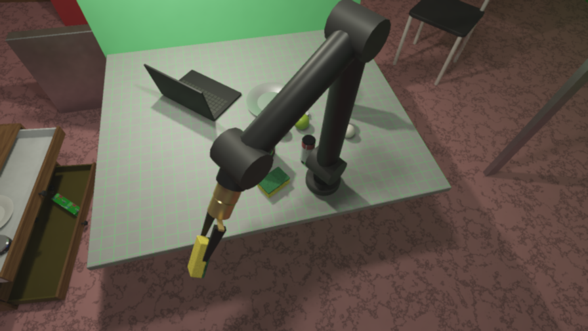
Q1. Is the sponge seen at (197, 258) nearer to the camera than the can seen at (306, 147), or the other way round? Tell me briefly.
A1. The sponge is the nearer one.

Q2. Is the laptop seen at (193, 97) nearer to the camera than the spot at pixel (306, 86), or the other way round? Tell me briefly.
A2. The spot at pixel (306, 86) is the nearer one.

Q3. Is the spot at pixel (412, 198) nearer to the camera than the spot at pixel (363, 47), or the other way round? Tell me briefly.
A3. The spot at pixel (363, 47) is the nearer one.

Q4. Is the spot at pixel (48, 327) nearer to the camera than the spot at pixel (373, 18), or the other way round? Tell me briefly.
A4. The spot at pixel (373, 18) is the nearer one.

